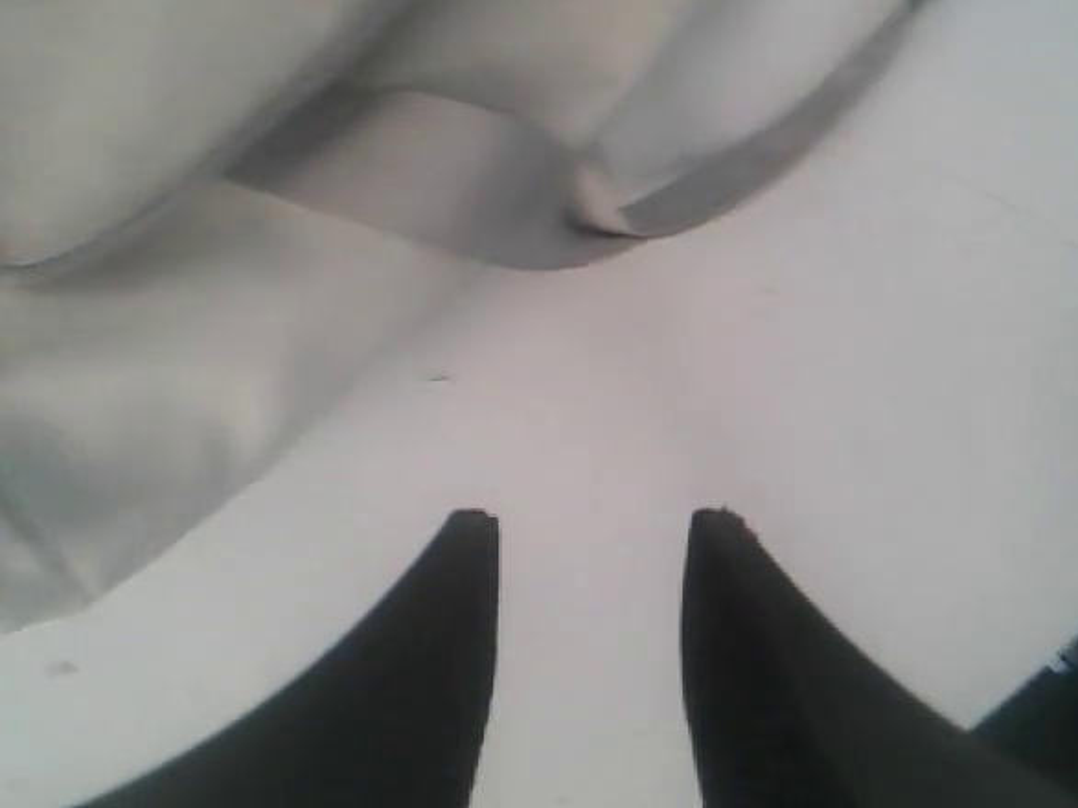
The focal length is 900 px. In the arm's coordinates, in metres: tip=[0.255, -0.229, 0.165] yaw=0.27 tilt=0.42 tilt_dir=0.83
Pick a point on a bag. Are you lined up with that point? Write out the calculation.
Bag: pixel (168, 367)
Where the gripper would land: (405, 364)
Offset right in the image ≈ -0.058 m
Offset up in the image ≈ 0.011 m
Image right, in the arm's axes = (cos(yaw), sin(yaw)) = (cos(0.27), sin(0.27)) = (0.964, 0.267)
Image up, in the arm's axes = (-sin(yaw), cos(yaw)) = (-0.267, 0.964)
Move = offset right * image right + offset up * image up = -0.058 * (0.964, 0.267) + 0.011 * (-0.267, 0.964) = (-0.059, -0.005) m
Goal = tip + move = (0.255, -0.229) + (-0.059, -0.005) = (0.196, -0.234) m
Distance to move = sqrt((-0.059)^2 + (-0.005)^2) = 0.059 m
Lined up (within 0.02 m)? 0.059 >= 0.02, so no
